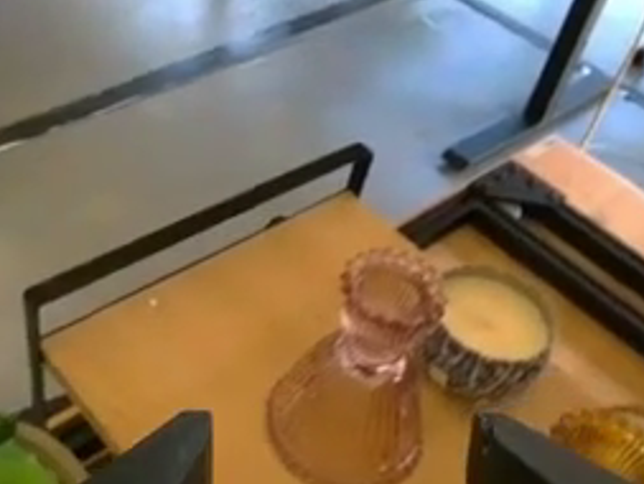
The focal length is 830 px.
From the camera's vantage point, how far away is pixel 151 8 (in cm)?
258.7

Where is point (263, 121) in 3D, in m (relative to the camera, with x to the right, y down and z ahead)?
(-0.164, -0.326, 2.273)

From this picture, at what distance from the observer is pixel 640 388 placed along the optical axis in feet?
2.04

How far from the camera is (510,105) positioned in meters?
2.55

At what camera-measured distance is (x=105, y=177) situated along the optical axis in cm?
199.4

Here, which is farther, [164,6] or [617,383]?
[164,6]

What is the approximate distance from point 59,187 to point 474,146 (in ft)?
3.59

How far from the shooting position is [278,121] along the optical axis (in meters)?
2.29

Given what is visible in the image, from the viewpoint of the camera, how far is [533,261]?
68.6 cm

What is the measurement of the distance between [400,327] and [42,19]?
241.9 cm

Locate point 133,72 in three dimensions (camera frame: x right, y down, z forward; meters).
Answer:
(-0.536, -0.475, 2.334)

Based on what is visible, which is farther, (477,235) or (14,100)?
(14,100)

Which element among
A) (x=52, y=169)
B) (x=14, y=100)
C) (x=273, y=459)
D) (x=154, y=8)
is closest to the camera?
(x=273, y=459)

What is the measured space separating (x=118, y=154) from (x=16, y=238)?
0.38 metres

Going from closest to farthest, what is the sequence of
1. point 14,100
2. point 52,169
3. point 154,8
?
1. point 52,169
2. point 14,100
3. point 154,8

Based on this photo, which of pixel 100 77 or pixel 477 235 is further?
pixel 100 77

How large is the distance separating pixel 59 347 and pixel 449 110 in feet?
7.24

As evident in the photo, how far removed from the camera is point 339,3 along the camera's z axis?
2.82 meters

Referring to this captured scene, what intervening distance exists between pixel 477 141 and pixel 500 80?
16.82 inches

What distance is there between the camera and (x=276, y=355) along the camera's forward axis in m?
0.38

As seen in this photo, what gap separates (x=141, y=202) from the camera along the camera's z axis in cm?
195.6

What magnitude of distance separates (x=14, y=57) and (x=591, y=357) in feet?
6.74

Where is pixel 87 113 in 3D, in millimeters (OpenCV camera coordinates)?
(-621, -337, 2164)
